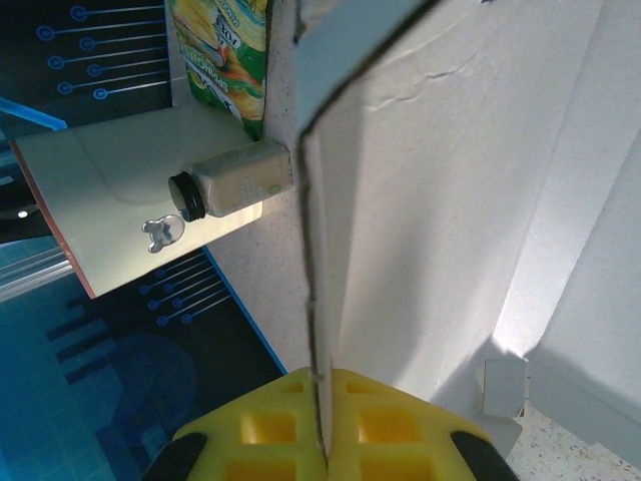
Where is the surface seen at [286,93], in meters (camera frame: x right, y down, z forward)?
(-0.030, -0.128, 0.331)

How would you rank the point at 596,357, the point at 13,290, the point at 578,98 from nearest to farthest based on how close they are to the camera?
the point at 578,98
the point at 596,357
the point at 13,290

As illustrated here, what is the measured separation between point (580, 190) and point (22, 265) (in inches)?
32.54

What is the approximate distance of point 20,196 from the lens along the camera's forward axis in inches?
14.16

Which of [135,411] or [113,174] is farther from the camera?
[135,411]

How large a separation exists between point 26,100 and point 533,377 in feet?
2.009

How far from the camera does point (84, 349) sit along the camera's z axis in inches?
26.39

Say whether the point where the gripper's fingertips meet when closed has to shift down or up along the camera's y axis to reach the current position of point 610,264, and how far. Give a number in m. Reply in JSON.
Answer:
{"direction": "up", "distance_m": 0.026}

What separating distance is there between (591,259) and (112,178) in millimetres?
352

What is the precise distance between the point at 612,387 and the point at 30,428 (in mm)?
748

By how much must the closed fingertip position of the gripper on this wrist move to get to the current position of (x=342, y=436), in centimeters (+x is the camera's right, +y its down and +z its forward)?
(0.2, -0.4, -3.1)

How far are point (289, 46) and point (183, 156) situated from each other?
143mm

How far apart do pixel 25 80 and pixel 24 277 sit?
37.0cm

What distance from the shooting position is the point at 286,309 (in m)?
0.547

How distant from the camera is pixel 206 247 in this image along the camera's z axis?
2.637ft

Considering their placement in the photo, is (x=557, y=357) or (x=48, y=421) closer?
(x=557, y=357)

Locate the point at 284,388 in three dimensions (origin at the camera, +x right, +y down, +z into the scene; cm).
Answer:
(-0.8, 2.9, 7.9)

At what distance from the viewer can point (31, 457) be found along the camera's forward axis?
1.905 feet

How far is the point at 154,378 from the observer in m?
0.676

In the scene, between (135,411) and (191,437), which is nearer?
(191,437)

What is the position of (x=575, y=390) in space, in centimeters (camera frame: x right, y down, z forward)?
(14.6, 8.4, 22.4)

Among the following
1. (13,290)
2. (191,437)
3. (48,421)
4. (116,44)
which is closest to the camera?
(191,437)

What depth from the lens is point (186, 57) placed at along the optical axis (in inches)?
14.90

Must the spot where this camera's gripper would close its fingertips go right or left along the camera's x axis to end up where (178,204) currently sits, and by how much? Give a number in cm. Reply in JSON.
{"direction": "left", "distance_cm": 12.7}

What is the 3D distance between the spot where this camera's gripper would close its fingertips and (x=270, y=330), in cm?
56.8

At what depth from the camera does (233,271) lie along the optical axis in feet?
2.210

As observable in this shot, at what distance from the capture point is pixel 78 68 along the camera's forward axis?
487 mm
